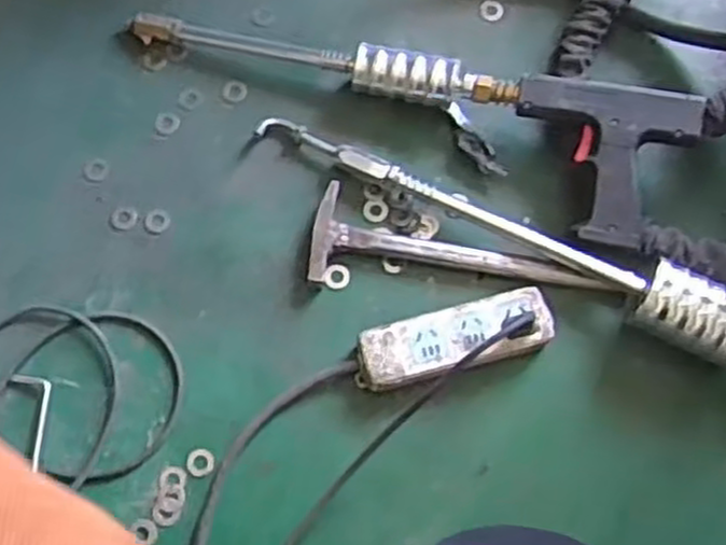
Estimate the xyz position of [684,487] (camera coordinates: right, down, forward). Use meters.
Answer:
(0.284, 0.190, 0.758)

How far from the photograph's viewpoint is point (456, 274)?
80.4 cm

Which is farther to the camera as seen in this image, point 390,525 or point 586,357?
point 586,357

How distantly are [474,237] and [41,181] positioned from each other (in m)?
0.419

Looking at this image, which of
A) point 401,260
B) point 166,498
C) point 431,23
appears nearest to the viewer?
point 166,498

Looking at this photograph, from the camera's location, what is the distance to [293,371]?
0.758 metres

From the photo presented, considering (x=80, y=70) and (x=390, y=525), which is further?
(x=80, y=70)

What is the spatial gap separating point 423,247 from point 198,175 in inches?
9.11

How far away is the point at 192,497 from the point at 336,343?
0.602ft

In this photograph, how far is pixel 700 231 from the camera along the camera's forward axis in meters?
0.798

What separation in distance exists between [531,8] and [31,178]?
0.530 metres

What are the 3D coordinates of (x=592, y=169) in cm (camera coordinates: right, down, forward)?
(20.9, -9.4, 77.8)

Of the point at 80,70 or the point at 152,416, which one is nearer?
the point at 152,416

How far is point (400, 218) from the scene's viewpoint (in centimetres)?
81.5

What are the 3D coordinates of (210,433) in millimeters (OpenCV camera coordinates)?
(-134, 142, 742)

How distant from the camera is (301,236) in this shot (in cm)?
79.6

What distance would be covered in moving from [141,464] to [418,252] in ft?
1.027

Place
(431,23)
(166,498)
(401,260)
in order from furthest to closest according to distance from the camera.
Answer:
(431,23) → (401,260) → (166,498)

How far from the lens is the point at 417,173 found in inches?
32.26

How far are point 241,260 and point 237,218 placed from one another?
43mm

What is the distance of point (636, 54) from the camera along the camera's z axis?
88.3 cm

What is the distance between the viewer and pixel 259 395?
2.460 feet

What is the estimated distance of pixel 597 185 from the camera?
775mm
